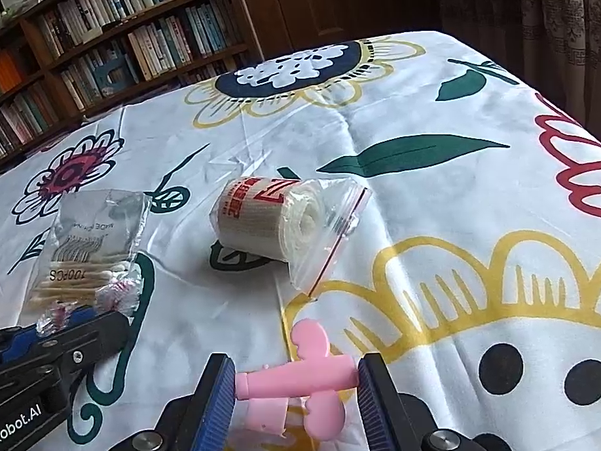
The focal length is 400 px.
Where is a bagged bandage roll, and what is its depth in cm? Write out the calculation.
Position in the image: (294, 221)
Edges: (233, 180), (342, 244)
Size in pixels = sqrt((342 - 233)^2 + (244 - 180)^2) = 126 px
True size: about 5.8 cm
Distance from the camera = focal length * true size / size in pixels = 400 * 5.8 / 126 = 18.4 cm
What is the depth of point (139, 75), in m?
1.38
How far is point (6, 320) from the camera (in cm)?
22.2
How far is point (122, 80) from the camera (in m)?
1.38
